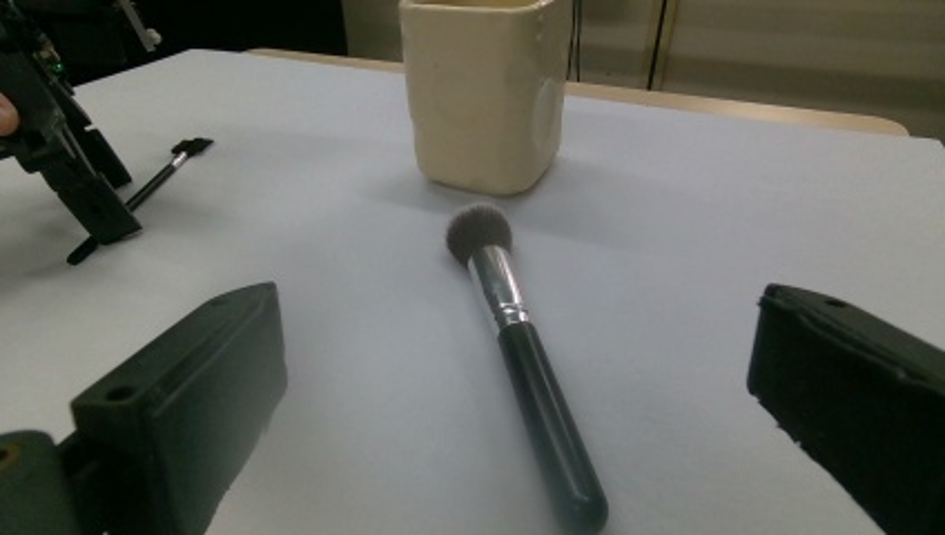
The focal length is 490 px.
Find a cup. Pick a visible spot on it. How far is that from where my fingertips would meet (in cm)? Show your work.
Where the fingertips would meet: at (509, 303), depth ≈ 11.2 cm
Cup: at (484, 45), depth ≈ 24.4 cm
Ahead = object depth - fingertip depth = 24.4 - 11.2 = 13.2 cm
Right of the fingertips ≈ -0.2 cm
Down from the fingertips ≈ -12.1 cm
Distance = √(ahead² + right² + down²) = √(13.2² + (-0.2)² + (-12.1)²) = 17.9 cm
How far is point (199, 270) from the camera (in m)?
0.261
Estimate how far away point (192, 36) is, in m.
1.073
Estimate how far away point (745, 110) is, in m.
0.452
